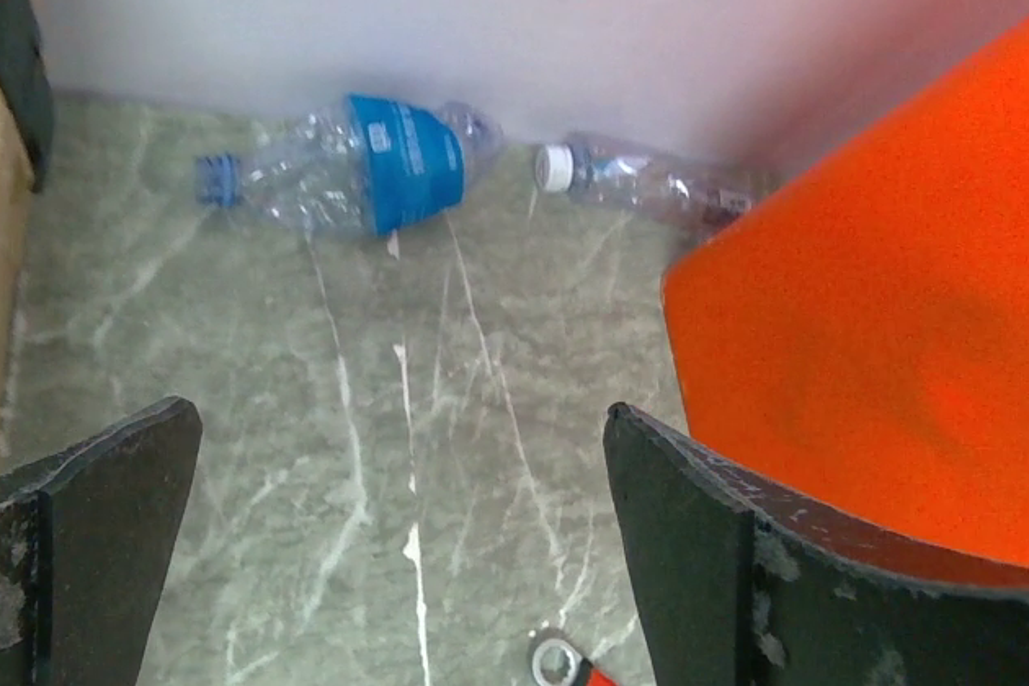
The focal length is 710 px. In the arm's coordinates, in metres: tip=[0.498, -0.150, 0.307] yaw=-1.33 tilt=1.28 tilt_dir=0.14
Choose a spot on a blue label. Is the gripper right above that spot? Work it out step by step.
Blue label: at (412, 142)
Going straight down, the gripper lands at: (255, 534)
Error right in the image ~ 0.069 m
Error up in the image ~ 0.237 m
Image right, in the arm's axes = (cos(yaw), sin(yaw)) = (cos(-1.33), sin(-1.33)) = (0.238, -0.971)
Image up, in the arm's axes = (-sin(yaw), cos(yaw)) = (0.971, 0.238)
Move = error right * image right + error up * image up = 0.069 * (0.238, -0.971) + 0.237 * (0.971, 0.238) = (0.247, -0.011) m
Goal = tip + move = (0.498, -0.150) + (0.247, -0.011) = (0.745, -0.161) m
Length of the move = sqrt(0.247**2 + (-0.011)**2) = 0.247 m
Lined up (within 0.02 m)? 0.247 >= 0.02, so no
